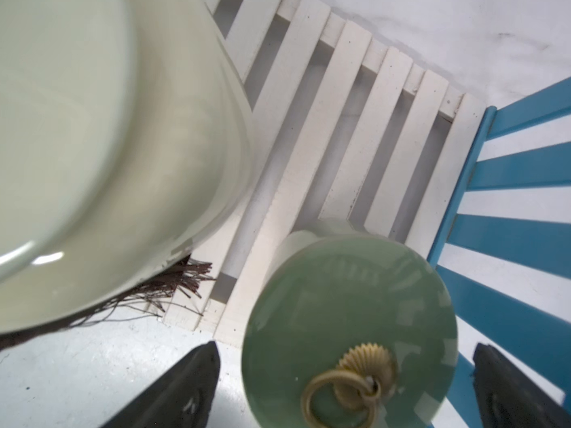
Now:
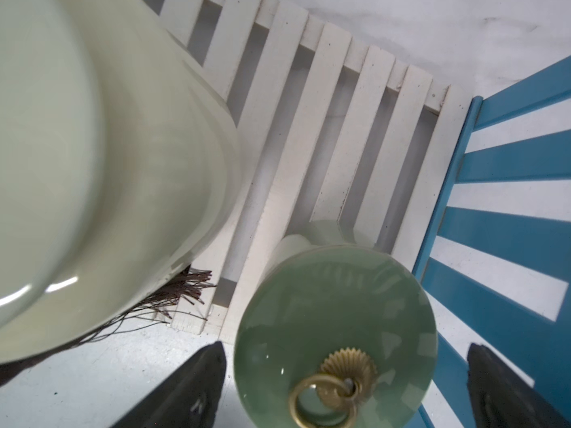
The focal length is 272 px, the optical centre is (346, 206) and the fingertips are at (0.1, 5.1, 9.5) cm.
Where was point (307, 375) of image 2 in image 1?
[325, 371]
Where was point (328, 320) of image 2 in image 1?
[346, 313]
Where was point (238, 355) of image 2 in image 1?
[247, 347]
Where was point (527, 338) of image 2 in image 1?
[554, 347]
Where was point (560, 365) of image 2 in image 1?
out of view
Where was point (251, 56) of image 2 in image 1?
[269, 48]
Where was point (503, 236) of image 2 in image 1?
[524, 242]
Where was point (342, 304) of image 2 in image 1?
[361, 296]
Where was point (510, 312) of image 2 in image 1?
[532, 319]
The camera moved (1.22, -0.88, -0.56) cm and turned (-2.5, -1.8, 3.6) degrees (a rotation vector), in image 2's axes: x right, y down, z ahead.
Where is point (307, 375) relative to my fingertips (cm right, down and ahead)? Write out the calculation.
Match in image 1: (325, 371)
Lens distortion: small
Without the rotation = (325, 371) rotated by (2.5, 1.8, -3.6) degrees = (344, 356)
Parallax in x = 344 - 307 = 37 px
Pixels from centre = 344 - 346 = -2 px
Depth = (focal length * move right - pixels from centre * move ahead) / parallax = (272 * 1.22 - (-2) * (-0.56)) / 37 = (331.84 - 1.12) / 37 = 330.72 / 37 = 8.9 cm
Right of the camera: about -1.3 cm
Down from the camera: about 5.2 cm
From the fingertips = (right, down, depth) - fingertips = (-1.3, 5.2, 8.9) - (0.1, 5.1, 9.5) = (-1.4, 0.1, -0.6) cm
Between the fingers? yes
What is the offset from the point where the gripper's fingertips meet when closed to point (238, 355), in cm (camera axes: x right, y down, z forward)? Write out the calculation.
Match in image 1: (247, 347)
Lens distortion: small
Without the rotation = (247, 347) rotated by (2.5, 1.8, -3.6) degrees = (267, 336)
Parallax in x = 267 - 238 = 29 px
Pixels from centre = 267 - 346 = -79 px
Depth = (focal length * move right - pixels from centre * move ahead) / parallax = (272 * 1.22 - (-79) * (-0.56)) / 29 = (331.84 - 44.24) / 29 = 287.6 / 29 = 9.9 cm
Right of the camera: about -3.9 cm
Down from the camera: about 5.1 cm
From the fingertips = (right, down, depth) - fingertips = (-3.9, 5.1, 9.9) - (0.1, 5.1, 9.5) = (-4.0, 0.0, 0.4) cm
Between the fingers? maybe
